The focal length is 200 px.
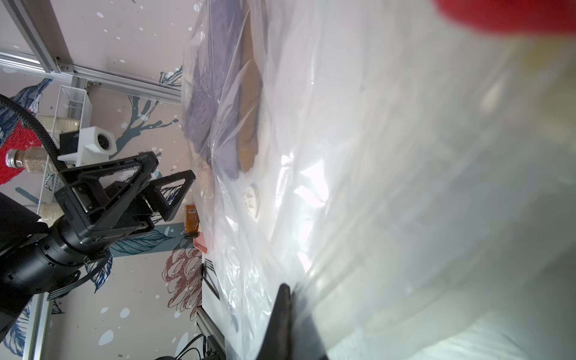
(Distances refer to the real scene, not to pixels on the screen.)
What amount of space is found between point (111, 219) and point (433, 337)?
0.274 m

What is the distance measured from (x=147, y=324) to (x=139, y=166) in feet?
2.146

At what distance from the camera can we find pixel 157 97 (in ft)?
2.520

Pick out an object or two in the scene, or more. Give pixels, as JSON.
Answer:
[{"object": "brown cloth", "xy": [249, 124]}]

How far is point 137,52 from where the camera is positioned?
2.087 feet

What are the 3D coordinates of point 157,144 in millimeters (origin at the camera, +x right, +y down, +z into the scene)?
(-487, -116, 744)

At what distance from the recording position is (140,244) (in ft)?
2.150

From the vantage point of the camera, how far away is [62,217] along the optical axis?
0.234 metres

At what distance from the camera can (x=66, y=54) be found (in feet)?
1.990

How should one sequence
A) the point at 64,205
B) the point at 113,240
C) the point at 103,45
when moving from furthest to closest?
the point at 103,45, the point at 113,240, the point at 64,205

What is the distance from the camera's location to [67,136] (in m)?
0.255

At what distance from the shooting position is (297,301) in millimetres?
77

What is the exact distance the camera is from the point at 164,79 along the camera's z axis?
0.748 m

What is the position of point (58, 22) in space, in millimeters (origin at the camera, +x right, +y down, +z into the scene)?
(-609, -380, 532)

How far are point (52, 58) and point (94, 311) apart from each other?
0.680 metres

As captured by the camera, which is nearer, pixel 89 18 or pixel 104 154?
pixel 104 154

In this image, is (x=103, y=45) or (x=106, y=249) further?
(x=103, y=45)

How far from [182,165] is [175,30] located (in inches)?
16.19
